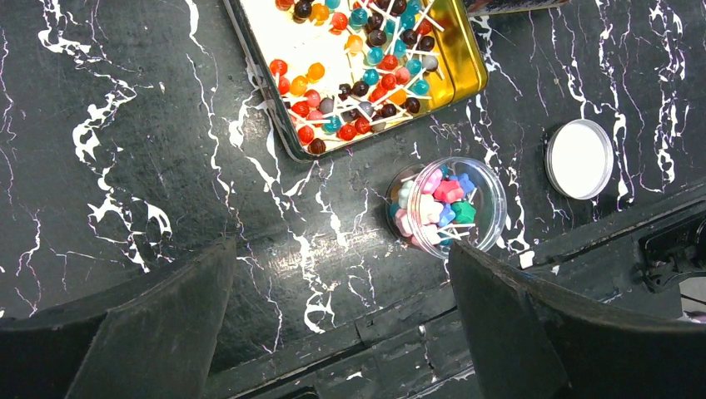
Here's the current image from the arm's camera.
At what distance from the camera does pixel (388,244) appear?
0.332 m

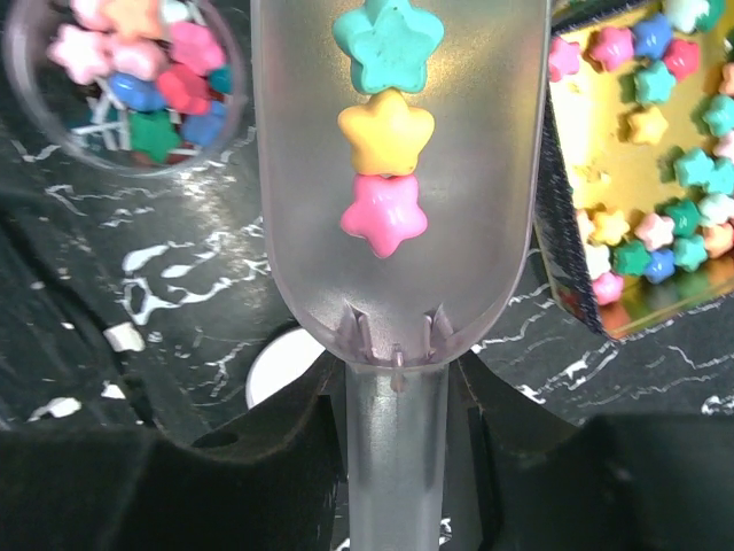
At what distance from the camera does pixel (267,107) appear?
0.106 m

